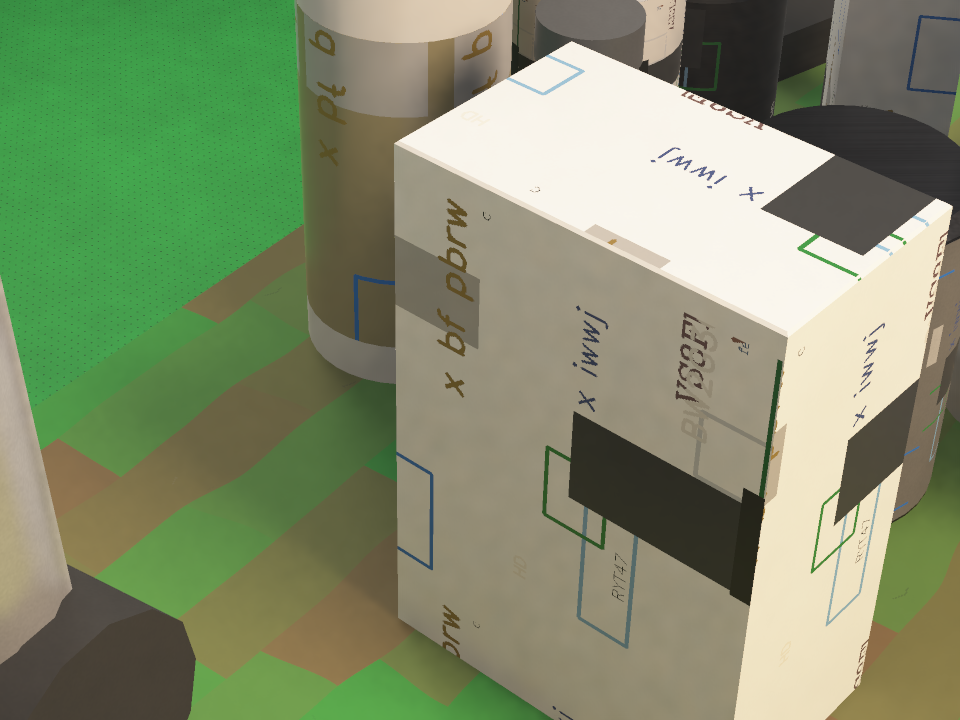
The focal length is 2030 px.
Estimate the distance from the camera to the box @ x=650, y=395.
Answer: Approx. 0.458 m.
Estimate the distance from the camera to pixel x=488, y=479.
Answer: Approx. 0.515 m.
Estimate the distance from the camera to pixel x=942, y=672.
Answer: Approx. 0.563 m.
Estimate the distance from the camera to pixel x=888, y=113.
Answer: Approx. 0.587 m.
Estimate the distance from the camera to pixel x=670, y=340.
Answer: Approx. 0.445 m.
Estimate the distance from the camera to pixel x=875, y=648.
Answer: Approx. 0.570 m.
